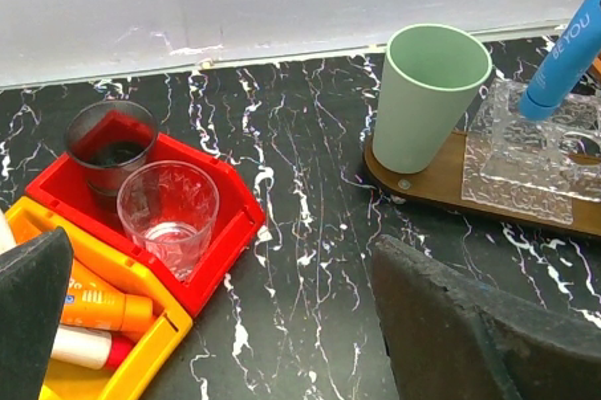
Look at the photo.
If this image were projected onto a thin translucent screen, which side of the dark cup at [112, 142] would the green cup at [433, 96] seem to be on, left or right, to someone standing behind the screen? left
Which direction of camera yaw, right or left, would take the yellow bin at [134, 358] farther from the middle of the image? right
In an unaltered print of this photo, which half, left or right, should you tell a friend to check for the orange tube? left
Moving your eyes downward from the top of the picture, which do you hit first: the orange tube or the green cup at [433, 96]? the green cup
Pushing the yellow bin at [134, 358] from its left side in the image, would it travel toward the edge or the middle of the photo? the middle
If the frame were rotated by two half-turns, where would the green cup at [433, 96] sit relative to the orange tube, left or right? right
